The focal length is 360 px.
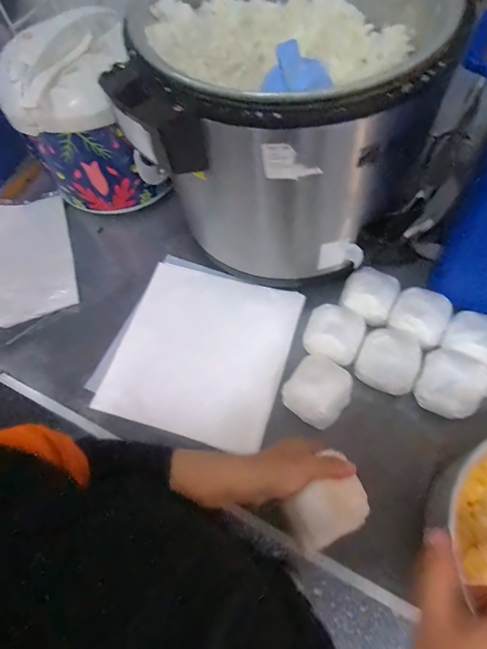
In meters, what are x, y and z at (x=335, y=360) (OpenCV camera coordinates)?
(0.133, 0.052, 0.504)

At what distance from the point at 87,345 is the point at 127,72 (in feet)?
1.281

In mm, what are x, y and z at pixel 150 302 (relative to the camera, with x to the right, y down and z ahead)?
(-155, -35, 609)

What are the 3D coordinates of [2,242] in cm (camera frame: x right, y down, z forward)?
(-45.1, -15.3, 69.3)

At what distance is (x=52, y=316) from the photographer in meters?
0.611

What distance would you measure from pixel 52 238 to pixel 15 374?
27.0 centimetres

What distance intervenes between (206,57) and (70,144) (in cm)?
24.1

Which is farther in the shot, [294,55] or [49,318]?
[49,318]

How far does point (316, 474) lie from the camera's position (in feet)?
1.162

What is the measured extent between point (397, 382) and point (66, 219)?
0.659 m

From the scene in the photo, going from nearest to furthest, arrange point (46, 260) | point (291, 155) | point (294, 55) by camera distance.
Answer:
point (291, 155)
point (294, 55)
point (46, 260)

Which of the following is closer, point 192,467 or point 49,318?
point 192,467

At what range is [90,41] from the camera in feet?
1.808

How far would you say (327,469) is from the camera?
0.353 meters

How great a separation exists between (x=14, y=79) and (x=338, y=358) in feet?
1.992

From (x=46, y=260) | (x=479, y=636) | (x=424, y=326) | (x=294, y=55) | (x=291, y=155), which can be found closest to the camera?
(x=479, y=636)

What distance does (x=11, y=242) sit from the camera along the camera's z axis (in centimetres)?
69.4

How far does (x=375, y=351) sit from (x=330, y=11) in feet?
1.611

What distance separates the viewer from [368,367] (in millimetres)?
499

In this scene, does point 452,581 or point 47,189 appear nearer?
point 452,581

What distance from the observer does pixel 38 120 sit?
0.532 meters

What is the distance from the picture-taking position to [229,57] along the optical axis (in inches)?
19.78

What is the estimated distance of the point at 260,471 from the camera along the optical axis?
0.362 m
